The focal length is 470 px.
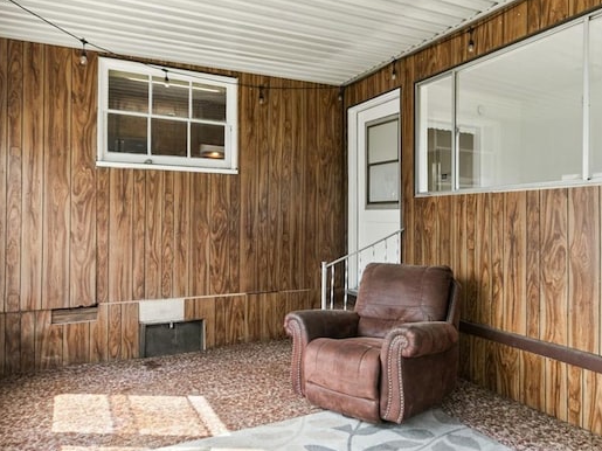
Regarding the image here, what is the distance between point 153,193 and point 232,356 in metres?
1.71

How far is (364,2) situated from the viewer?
3319mm

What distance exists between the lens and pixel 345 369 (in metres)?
2.86

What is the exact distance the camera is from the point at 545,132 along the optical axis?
339cm

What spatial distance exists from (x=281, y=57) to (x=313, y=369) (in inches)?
114

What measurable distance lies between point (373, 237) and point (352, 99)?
156 cm

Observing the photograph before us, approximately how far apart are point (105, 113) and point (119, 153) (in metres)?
0.37

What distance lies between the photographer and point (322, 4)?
3353 mm

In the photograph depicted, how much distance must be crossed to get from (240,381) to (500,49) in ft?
10.4

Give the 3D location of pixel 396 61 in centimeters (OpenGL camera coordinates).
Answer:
(91, 156, -442)

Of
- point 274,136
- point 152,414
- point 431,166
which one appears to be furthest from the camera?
point 274,136

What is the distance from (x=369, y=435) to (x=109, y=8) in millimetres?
3405

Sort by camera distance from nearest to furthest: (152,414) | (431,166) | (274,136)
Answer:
1. (152,414)
2. (431,166)
3. (274,136)

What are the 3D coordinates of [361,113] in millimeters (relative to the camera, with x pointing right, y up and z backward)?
(668, 1223, -5129)

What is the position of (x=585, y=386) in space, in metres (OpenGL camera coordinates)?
(1.72, -0.97, -2.78)

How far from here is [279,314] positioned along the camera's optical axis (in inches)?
201

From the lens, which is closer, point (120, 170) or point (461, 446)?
point (461, 446)

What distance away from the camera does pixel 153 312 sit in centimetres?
460

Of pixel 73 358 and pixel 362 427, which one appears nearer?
pixel 362 427

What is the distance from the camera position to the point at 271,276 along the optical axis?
5081 millimetres

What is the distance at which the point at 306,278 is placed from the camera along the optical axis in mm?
5231

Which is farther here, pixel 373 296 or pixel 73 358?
pixel 73 358

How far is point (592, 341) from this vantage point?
2740mm
